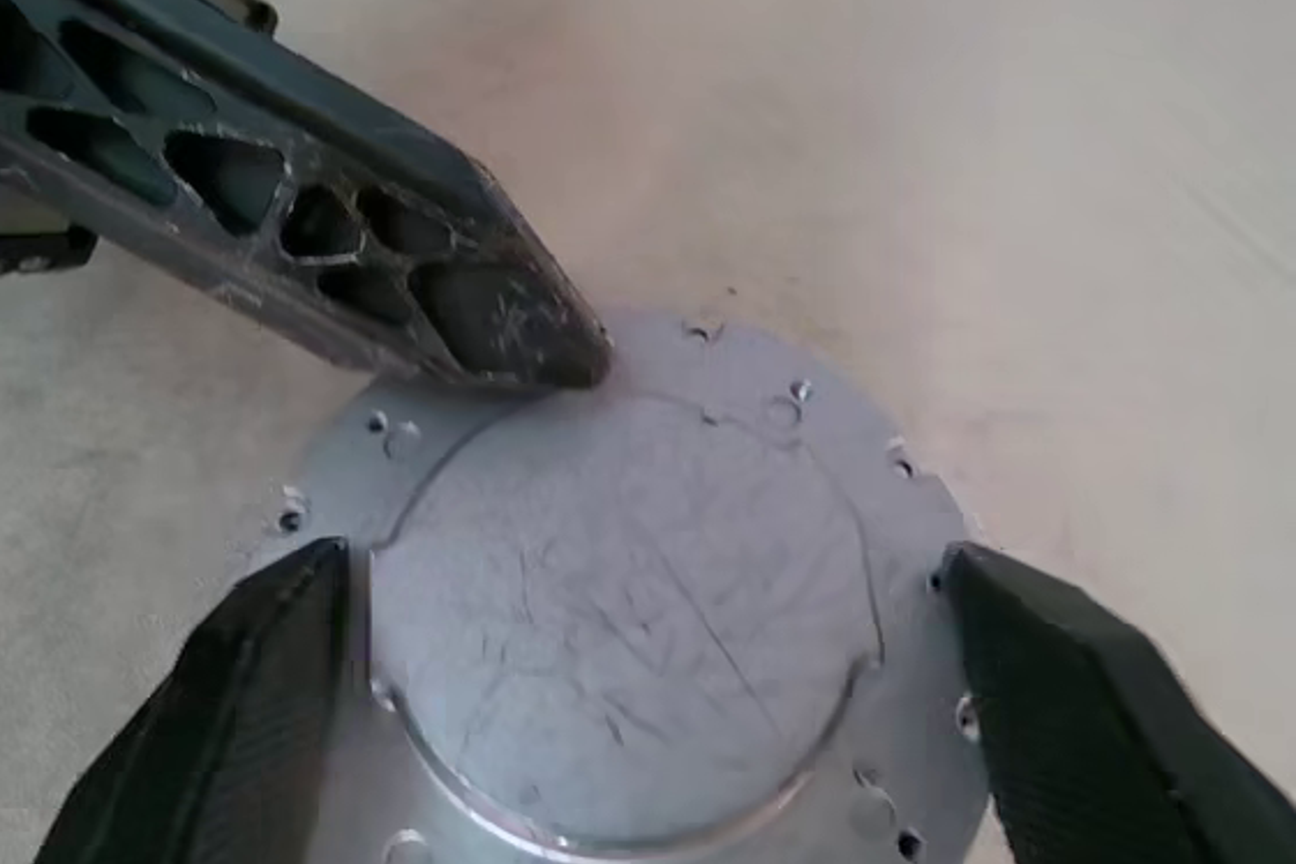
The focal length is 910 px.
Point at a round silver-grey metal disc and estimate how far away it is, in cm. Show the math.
Pixel: (652, 751)
Edge pixels: (346, 682), (952, 635)
Size in pixels = √((952 − 346)² + (682 − 635)²) = 608 px
Real size ≈ 6.5 cm
Distance from the camera = focal length × real size / size in pixels = 910 × 6.5 / 608 = 9.7 cm
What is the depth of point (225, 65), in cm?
8.5
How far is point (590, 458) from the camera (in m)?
0.106
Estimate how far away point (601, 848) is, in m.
0.087
